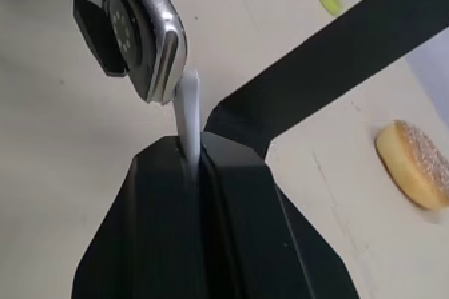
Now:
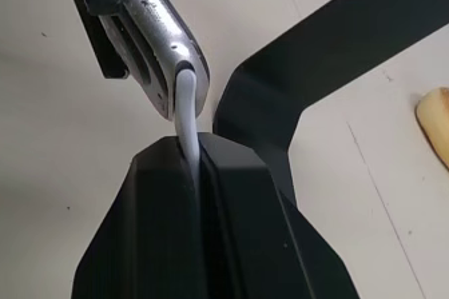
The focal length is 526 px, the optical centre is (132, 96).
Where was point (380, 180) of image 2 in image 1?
[341, 201]
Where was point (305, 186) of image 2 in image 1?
hidden
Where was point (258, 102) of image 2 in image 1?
[234, 133]
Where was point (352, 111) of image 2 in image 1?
[316, 142]
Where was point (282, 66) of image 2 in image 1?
[254, 103]
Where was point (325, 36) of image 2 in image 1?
[287, 80]
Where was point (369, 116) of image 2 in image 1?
[332, 146]
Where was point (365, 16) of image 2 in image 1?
[318, 64]
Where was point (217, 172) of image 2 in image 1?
on the gripper
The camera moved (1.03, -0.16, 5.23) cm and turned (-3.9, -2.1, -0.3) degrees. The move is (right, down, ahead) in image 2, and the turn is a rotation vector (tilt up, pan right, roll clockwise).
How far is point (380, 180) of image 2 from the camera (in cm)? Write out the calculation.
Same point in image 1: (341, 201)
Lens distortion: small
With the camera's turn undone = (341, 201) rotated by (3.9, 2.1, 0.3) degrees = (361, 167)
Disparity in x = 361 − 380 = -19 px
Pixels from centre = 361 − 132 = 229 px
Depth = (focal length × move right − pixels from centre × move ahead) ÷ disparity = (526 × 1.03 − 229 × 5.23) ÷ (-19) = (541.78 − 1197.67) ÷ (-19) = -655.89 ÷ (-19) = 34.5 cm
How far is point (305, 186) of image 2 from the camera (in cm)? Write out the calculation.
Same point in image 1: hidden, so can't triangulate
Depth by eye ≈ 28.4 cm
